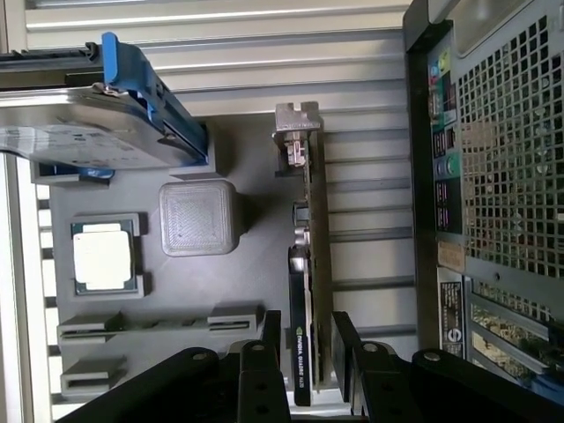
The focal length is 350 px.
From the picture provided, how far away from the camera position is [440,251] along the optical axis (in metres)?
0.251

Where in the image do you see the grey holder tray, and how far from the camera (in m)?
[251,274], 0.272 m

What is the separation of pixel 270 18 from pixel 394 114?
123 mm

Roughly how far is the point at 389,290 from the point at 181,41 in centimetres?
25.8

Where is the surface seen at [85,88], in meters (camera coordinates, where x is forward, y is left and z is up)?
(0.121, 0.070, 0.045)

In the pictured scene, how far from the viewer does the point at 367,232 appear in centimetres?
27.7

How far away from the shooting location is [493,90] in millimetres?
179

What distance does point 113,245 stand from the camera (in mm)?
256

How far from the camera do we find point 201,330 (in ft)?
0.851

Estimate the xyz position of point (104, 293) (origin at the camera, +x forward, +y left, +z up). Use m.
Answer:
(0.261, 0.134, -0.059)

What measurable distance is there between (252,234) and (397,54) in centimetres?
18.2

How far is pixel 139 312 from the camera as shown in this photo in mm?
272

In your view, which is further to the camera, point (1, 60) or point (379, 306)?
point (379, 306)

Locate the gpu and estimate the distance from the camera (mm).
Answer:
(310,265), 200 mm

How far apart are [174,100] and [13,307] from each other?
23.7 centimetres

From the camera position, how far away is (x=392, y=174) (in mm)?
275

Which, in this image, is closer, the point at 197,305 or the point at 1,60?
the point at 1,60

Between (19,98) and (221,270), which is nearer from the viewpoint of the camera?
(19,98)

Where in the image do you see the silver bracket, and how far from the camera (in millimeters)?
[295,123], 152 millimeters

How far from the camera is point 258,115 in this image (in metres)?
0.272
